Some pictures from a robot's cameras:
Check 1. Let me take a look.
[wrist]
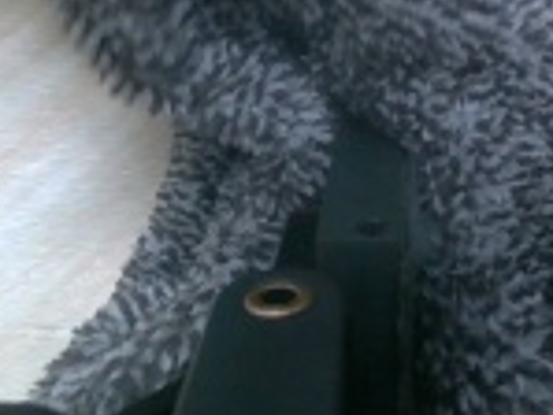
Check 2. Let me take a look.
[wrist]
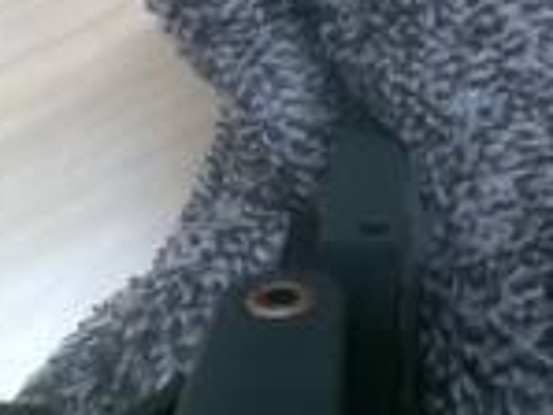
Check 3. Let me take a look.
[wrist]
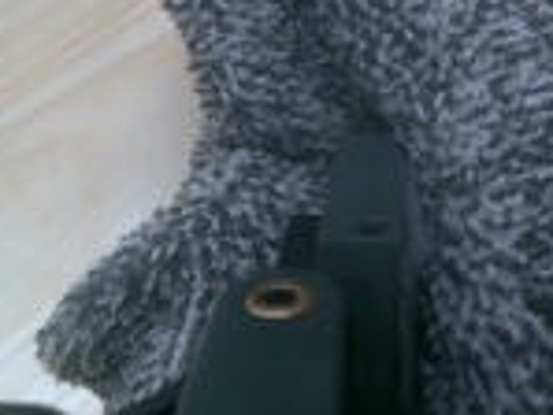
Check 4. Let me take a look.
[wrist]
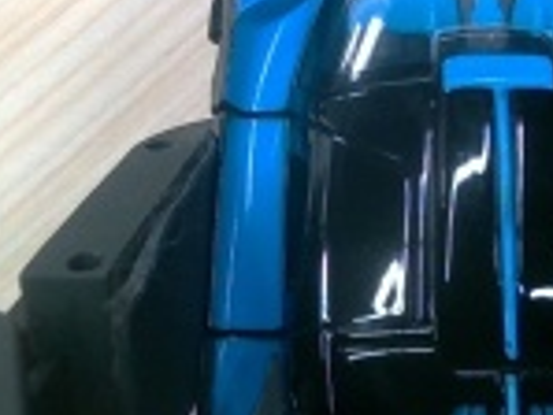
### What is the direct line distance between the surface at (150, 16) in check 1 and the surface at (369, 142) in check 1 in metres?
Around 0.027 metres

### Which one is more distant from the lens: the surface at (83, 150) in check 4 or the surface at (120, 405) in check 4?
The surface at (83, 150) in check 4

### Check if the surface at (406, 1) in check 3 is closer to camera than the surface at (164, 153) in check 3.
Yes

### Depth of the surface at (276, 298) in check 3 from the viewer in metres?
Around 0.067 metres

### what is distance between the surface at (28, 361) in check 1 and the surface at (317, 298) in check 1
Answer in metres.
Around 0.059 metres

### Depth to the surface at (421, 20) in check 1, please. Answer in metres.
Around 0.079 metres

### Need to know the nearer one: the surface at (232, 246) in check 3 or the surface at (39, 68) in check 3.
The surface at (232, 246) in check 3

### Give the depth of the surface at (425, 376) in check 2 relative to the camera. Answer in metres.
Around 0.081 metres

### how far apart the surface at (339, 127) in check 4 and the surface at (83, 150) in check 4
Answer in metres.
Around 0.102 metres

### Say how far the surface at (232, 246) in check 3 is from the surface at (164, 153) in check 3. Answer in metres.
Around 0.090 metres

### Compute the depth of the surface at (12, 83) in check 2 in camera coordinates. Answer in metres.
Around 0.161 metres

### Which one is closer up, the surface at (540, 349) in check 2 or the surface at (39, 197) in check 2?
The surface at (540, 349) in check 2

